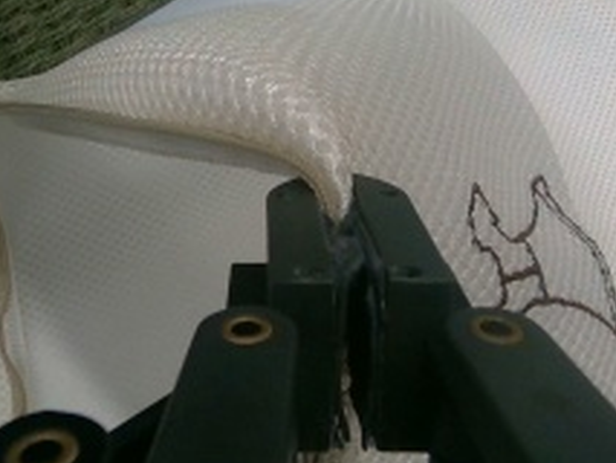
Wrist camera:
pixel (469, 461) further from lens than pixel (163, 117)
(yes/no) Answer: no
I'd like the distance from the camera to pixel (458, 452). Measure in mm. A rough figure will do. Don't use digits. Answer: seventy-four millimetres
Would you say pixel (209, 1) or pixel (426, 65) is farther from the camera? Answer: pixel (209, 1)
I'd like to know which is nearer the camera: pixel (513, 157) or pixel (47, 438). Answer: pixel (47, 438)
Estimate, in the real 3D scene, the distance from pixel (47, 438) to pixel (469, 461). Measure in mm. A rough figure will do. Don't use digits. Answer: forty-four millimetres
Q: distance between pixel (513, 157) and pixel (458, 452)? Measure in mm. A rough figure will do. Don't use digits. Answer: one hundred thirty-four millimetres
